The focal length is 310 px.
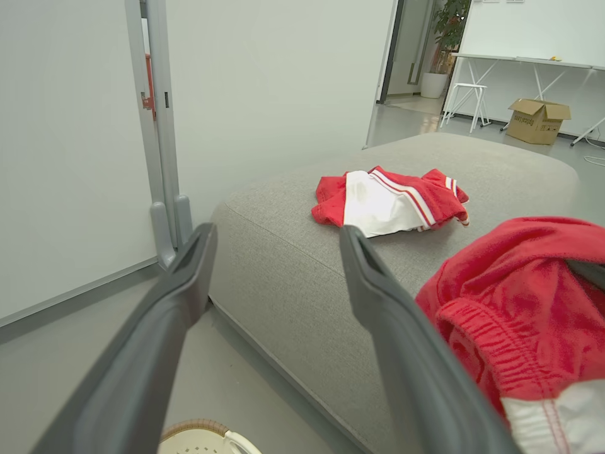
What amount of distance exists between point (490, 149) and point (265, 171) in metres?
0.721

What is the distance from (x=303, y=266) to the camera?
0.467 meters

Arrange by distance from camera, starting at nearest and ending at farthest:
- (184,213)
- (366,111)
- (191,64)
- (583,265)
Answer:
(583,265), (191,64), (184,213), (366,111)

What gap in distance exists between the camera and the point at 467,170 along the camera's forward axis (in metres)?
0.791

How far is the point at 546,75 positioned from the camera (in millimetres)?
2995

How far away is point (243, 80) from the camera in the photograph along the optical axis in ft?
2.684

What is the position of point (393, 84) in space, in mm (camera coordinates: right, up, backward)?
(1239, 1942, -4276)

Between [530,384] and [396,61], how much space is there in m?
4.693

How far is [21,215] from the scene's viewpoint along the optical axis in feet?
1.769

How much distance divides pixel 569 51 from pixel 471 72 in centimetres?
79.6

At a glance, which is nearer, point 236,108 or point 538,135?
point 236,108

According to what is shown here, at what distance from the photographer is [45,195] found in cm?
56.0

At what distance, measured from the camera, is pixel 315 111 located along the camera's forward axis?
1.094 m

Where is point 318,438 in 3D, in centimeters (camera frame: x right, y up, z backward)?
(2.9, -37.7, -56.0)

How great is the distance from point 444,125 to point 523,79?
813 mm

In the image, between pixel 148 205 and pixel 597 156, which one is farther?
pixel 597 156

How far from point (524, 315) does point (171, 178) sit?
0.778 meters

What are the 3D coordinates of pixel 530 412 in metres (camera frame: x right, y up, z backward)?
(0.094, -0.076, -0.134)

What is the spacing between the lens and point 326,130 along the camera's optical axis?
1182 millimetres

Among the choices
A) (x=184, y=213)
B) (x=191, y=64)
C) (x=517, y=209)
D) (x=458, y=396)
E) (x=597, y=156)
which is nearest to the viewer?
(x=458, y=396)

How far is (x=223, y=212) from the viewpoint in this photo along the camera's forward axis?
59.1 cm

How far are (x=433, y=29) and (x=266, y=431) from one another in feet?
17.475
